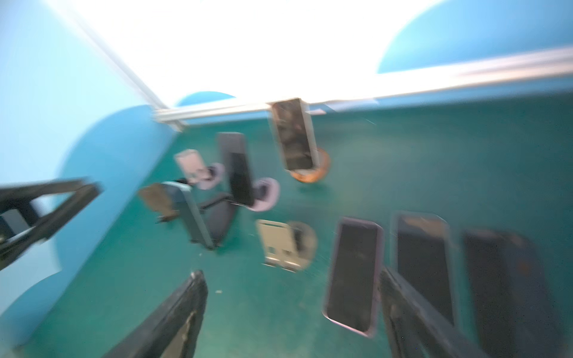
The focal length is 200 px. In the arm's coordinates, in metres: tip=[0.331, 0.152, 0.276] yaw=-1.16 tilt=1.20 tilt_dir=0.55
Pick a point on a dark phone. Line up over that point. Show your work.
Dark phone: at (349, 307)
Going straight down, the gripper lands at: (352, 323)
Offset right in the picture ≈ 0.000 m
Offset up in the picture ≈ 0.017 m
Picture right, in the arm's axes = (cos(yaw), sin(yaw)) = (cos(-1.16), sin(-1.16)) = (0.399, -0.917)
Picture up, in the arm's axes = (-sin(yaw), cos(yaw)) = (0.917, 0.399)
Move = offset right × picture right + offset up × picture up = 0.000 × (0.399, -0.917) + 0.017 × (0.917, 0.399) = (0.016, 0.007) m
Goal = tip + move = (0.331, 0.152) + (0.016, 0.007) = (0.347, 0.159) m
Distance to move = √(0.016² + 0.007²) = 0.017 m
Lined up before moving (within 0.02 m)? 0.017 < 0.02, so yes
